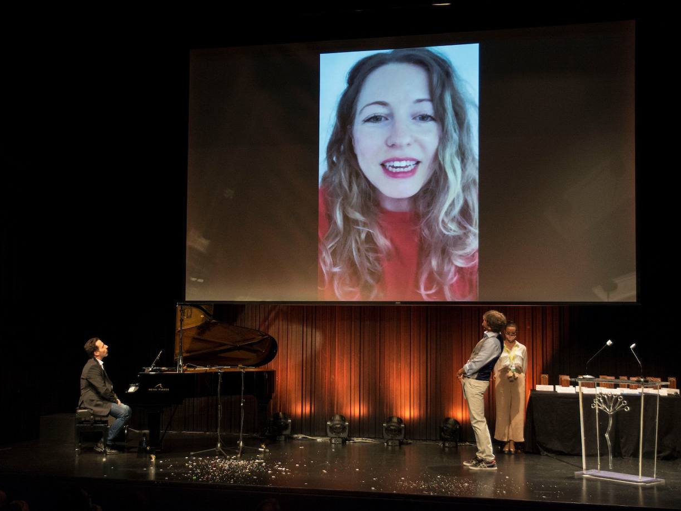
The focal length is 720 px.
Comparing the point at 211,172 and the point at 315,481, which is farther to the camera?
the point at 211,172

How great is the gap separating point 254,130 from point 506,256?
320 cm

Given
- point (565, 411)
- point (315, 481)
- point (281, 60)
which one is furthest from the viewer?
point (281, 60)

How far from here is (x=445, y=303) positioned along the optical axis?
7.63 meters

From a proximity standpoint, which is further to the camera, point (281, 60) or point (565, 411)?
point (281, 60)

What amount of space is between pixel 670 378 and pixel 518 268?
71.2 inches

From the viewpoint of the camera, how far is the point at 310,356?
8.50 m

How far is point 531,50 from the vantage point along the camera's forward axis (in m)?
7.65

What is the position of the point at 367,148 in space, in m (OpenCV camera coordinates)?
(0.30, -1.20, 8.04)

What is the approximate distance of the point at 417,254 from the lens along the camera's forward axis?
25.6 feet

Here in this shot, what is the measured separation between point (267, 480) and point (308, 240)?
123 inches

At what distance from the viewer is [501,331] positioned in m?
6.48

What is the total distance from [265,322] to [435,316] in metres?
2.04

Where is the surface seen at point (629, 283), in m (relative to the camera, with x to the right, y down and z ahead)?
(2.95, 0.28, 7.32)

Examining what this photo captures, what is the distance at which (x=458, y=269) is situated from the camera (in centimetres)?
773

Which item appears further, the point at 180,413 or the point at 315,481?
the point at 180,413

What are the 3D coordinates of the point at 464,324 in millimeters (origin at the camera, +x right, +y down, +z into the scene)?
(1397, 776, 8129)

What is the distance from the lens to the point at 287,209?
8197 mm

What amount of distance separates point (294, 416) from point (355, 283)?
1819 millimetres

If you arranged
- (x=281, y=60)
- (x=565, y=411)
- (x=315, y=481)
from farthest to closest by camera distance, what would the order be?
(x=281, y=60), (x=565, y=411), (x=315, y=481)

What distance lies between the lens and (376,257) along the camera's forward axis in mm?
7928

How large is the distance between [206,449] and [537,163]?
4.53m

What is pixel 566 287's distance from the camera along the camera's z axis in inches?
293
